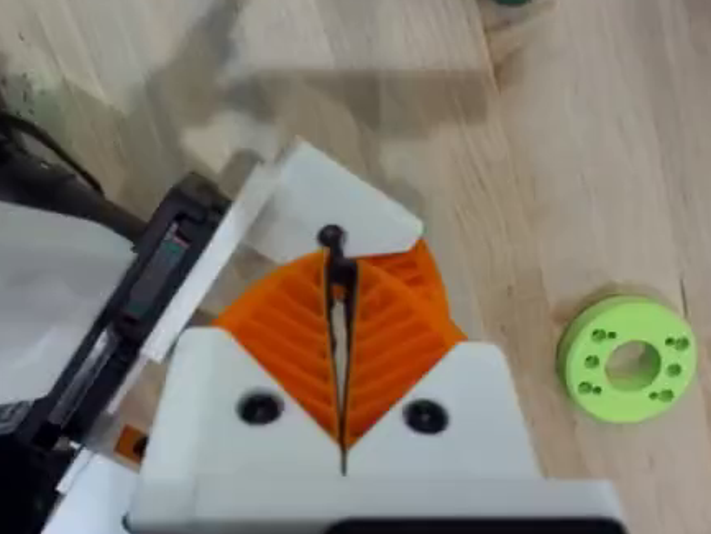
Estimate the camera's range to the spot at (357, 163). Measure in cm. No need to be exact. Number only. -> 38
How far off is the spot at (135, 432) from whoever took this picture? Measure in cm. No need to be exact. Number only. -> 24
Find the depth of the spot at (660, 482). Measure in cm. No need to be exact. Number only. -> 46
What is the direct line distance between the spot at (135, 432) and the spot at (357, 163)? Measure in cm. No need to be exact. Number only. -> 21
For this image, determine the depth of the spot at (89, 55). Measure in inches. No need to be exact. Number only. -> 14
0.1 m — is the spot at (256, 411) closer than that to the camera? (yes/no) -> No
